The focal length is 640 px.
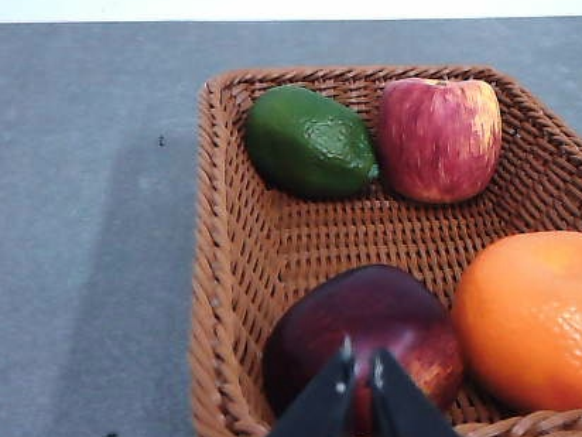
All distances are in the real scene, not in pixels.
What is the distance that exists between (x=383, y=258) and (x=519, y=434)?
0.537ft

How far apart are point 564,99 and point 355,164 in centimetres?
28.0

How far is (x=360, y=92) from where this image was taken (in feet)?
1.33

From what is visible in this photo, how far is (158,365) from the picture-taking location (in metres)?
0.29

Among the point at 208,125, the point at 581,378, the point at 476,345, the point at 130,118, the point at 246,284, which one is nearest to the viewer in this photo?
the point at 581,378

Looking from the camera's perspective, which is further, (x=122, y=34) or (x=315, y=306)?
(x=122, y=34)

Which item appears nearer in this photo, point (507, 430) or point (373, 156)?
point (507, 430)

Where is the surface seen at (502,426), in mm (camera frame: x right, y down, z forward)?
(58, 57, 171)

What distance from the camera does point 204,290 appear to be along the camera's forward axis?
229mm

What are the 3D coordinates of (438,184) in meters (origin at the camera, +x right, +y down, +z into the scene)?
(0.079, -0.018, 0.338)

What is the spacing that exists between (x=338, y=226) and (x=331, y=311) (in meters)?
0.15

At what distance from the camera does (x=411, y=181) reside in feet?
1.13

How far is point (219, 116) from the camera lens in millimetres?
345

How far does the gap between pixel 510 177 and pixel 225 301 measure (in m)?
0.21

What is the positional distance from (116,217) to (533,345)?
25.7cm

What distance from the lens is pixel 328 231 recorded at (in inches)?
13.71

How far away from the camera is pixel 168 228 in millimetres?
374

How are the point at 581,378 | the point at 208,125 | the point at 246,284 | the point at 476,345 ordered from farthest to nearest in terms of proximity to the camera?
the point at 208,125 > the point at 246,284 > the point at 476,345 > the point at 581,378

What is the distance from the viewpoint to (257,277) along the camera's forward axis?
27.6cm

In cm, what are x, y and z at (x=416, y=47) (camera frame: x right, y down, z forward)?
(12.7, -17.5, 64.4)

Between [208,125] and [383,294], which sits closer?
[383,294]

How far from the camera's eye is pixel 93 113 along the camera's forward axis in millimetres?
504

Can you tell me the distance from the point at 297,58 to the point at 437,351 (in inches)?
17.86
